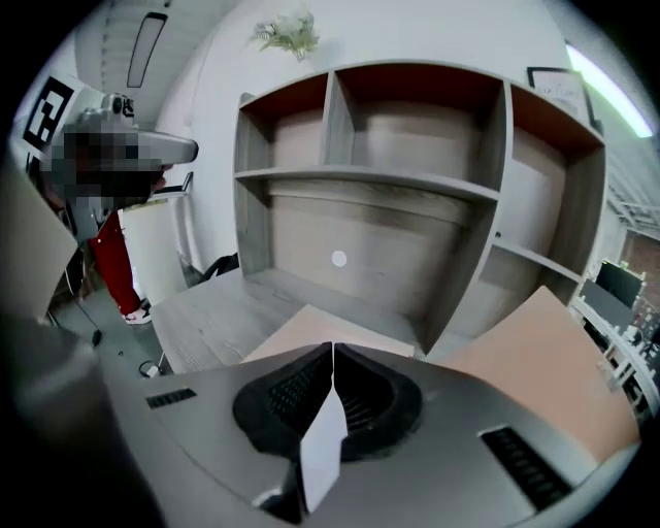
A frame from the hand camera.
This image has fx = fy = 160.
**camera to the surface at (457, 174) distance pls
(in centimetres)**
~26.4 centimetres

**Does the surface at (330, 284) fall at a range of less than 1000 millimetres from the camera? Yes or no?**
Yes

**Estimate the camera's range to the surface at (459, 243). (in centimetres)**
~30.2 centimetres

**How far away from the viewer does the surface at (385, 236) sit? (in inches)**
~15.3 inches

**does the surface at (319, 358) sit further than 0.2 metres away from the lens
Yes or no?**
No

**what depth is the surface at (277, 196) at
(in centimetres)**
~51.1 centimetres

